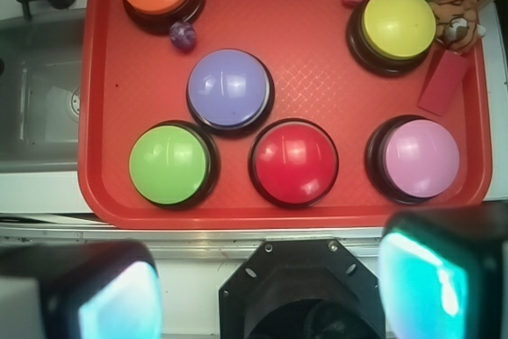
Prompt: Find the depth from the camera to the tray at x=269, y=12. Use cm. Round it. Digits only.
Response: 31

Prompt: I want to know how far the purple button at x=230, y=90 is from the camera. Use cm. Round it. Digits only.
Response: 27

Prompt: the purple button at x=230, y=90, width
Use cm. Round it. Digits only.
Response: 8

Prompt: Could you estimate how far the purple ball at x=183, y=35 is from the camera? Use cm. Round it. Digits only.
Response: 28

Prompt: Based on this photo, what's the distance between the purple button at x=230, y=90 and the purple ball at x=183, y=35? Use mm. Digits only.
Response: 74

